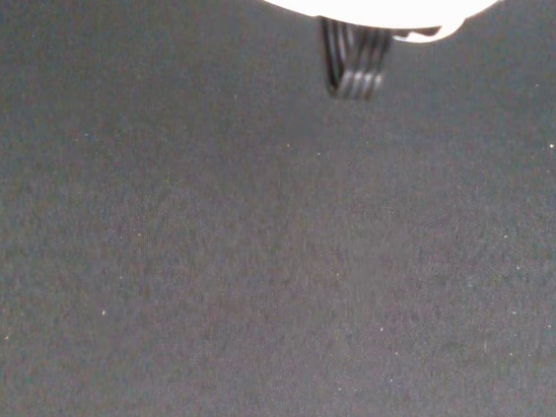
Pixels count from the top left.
The 3D distance between pixel (x=225, y=349) and pixel (x=36, y=328) comes to 7.8 centimeters.
The estimated distance from pixel (x=43, y=237) to pixel (x=371, y=123) is 13.8 centimeters.
The distance from the camera to pixel (x=371, y=123) comes out to 23.9 centimeters.
In camera coordinates, pixel (x=225, y=349) has a depth of 25.9 centimeters.
As the crow flies, pixel (x=454, y=117) to pixel (x=35, y=224) is 16.9 centimeters.
In camera coordinates, pixel (x=397, y=155) has a depth of 24.1 centimeters.
The distance from the camera to pixel (x=43, y=237) comes out to 25.0 centimeters.
The camera is separated from pixel (x=454, y=117) by 23.8 centimeters.
